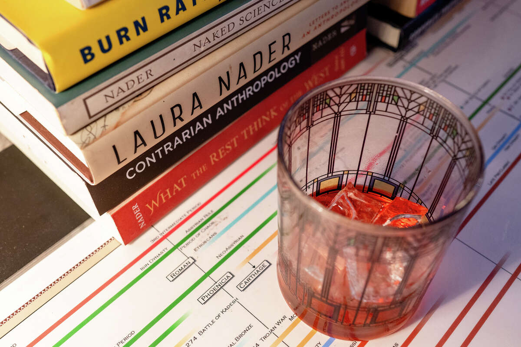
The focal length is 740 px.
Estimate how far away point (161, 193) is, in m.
0.39
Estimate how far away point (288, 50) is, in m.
0.40
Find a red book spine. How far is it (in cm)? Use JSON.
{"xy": [229, 143], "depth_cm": 41.2}
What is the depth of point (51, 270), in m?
0.38
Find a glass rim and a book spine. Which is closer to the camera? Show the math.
Glass rim: pixel (369, 226), depth ≈ 28.1 cm
Book spine: pixel (219, 116), depth ≈ 39.1 cm
Compare the depths: 28.1 < 39.1
Answer: glass rim
